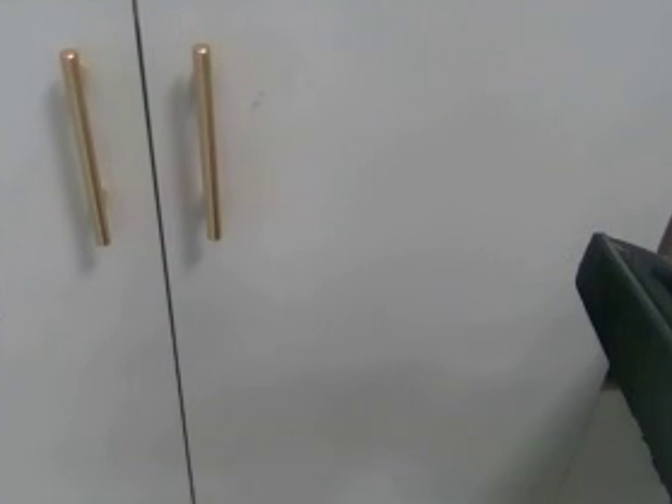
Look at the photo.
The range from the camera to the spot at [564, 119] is 22.4 in.
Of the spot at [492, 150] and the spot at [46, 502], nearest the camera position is the spot at [492, 150].
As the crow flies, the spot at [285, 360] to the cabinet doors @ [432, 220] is 7.0 in.
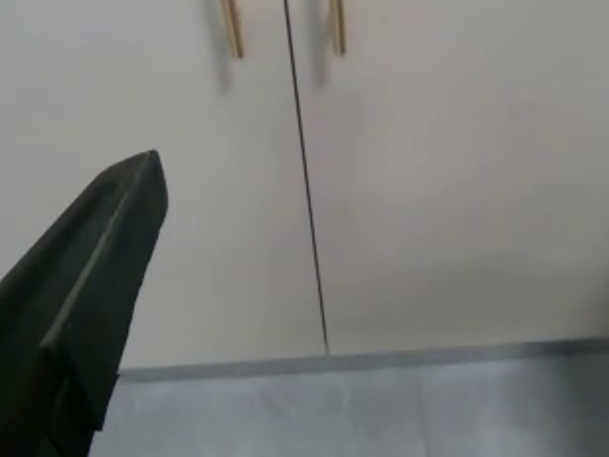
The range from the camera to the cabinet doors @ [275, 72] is 20.6 in.
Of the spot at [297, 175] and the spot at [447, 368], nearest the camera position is the spot at [297, 175].
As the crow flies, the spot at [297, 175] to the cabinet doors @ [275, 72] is 4.4 in.
